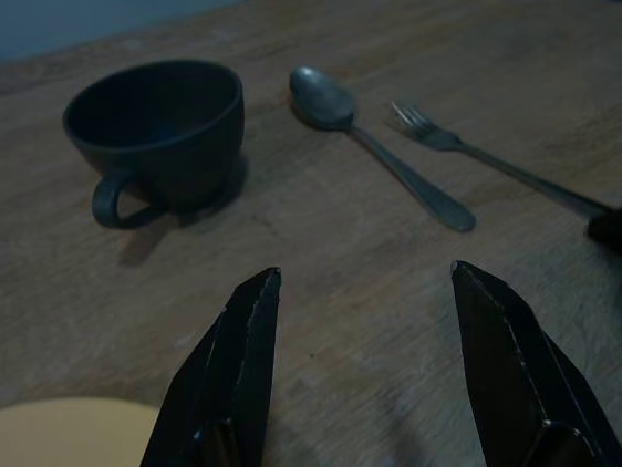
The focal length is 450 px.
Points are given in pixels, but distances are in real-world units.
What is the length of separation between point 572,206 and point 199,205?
0.23 metres

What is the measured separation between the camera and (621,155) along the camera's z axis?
293 mm

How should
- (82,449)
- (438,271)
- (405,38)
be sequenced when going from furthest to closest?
(405,38)
(438,271)
(82,449)

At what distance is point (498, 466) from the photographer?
0.08 m

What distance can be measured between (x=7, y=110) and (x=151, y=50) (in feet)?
0.50

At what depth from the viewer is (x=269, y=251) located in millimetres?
261

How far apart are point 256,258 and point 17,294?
0.434ft

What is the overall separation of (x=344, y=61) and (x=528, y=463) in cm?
41.0

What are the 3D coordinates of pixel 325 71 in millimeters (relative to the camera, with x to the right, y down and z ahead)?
(14, -149, 414)

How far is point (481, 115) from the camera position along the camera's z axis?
0.34 metres

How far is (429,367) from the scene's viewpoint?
20.4 cm

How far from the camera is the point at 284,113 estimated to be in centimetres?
36.7

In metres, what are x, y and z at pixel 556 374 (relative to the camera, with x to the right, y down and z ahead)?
(0.038, 0.022, 0.069)

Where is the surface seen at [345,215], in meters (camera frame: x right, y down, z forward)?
(0.021, -0.011, 0.277)

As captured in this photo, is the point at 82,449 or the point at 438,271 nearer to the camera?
the point at 82,449

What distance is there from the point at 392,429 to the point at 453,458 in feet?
0.08

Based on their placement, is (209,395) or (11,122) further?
(11,122)

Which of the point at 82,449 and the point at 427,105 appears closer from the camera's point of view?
the point at 82,449

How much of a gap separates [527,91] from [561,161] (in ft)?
0.31

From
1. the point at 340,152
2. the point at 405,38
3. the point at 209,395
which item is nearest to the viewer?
the point at 209,395

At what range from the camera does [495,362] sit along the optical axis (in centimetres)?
8.1

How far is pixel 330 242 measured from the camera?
26.2 centimetres

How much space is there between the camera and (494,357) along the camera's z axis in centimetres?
8.2
